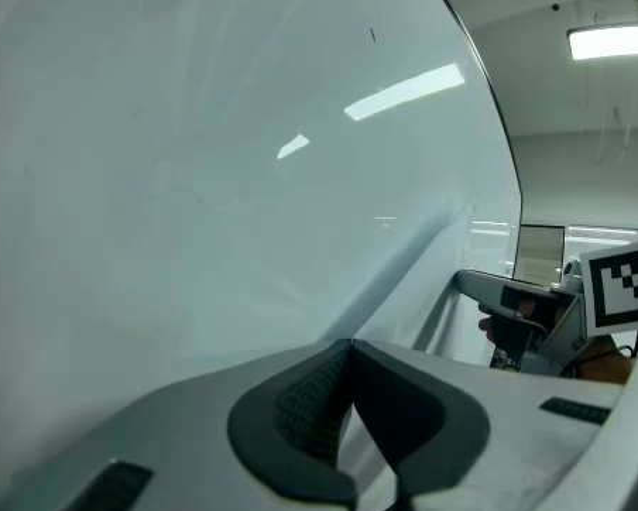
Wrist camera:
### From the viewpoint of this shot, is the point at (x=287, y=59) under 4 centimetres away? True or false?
false

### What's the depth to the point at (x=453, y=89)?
16.9 centimetres

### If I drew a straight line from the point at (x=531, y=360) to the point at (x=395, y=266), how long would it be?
17.6 centimetres

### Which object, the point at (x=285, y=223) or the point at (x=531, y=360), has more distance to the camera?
the point at (x=531, y=360)

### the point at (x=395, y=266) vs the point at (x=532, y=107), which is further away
the point at (x=532, y=107)

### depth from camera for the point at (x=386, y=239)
13.3 centimetres

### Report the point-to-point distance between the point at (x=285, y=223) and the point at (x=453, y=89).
25.0 centimetres

